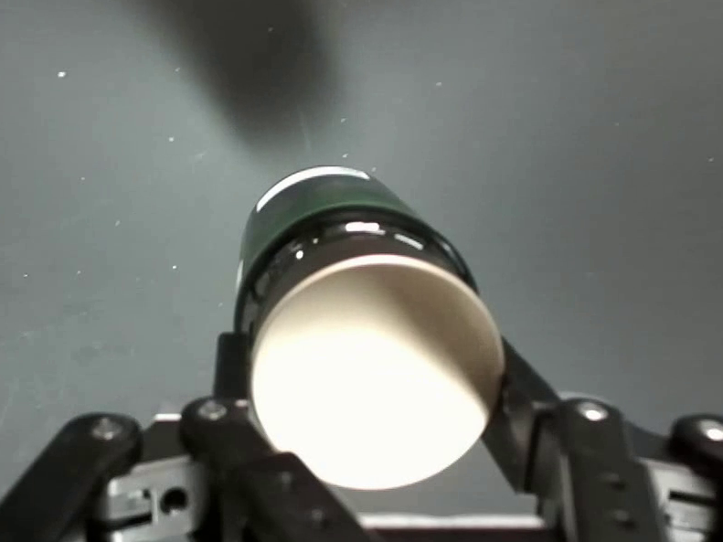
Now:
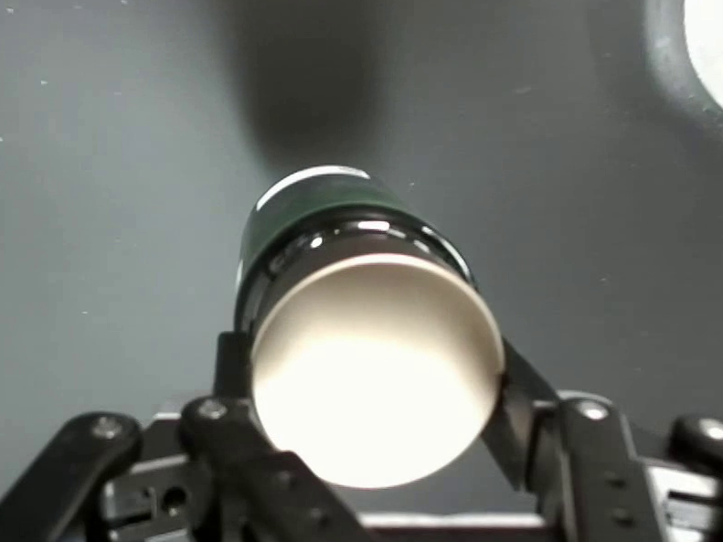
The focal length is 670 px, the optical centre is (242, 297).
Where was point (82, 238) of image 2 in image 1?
hidden
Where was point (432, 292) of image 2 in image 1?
moved
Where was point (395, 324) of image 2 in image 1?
moved
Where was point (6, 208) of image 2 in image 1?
hidden
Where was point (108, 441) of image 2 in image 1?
on the gripper
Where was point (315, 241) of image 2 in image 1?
moved
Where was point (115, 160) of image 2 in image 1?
[433, 207]
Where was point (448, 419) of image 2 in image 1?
moved
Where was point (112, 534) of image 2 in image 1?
on the gripper
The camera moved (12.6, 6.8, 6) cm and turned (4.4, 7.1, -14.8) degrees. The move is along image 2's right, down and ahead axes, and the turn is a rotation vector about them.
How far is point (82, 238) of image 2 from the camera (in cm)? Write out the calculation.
In image 1: hidden, so can't triangulate
Depth by eye: about 34.3 cm
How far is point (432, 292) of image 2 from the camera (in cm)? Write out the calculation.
In image 1: it moved, so can't triangulate
Depth by eye: about 14.3 cm
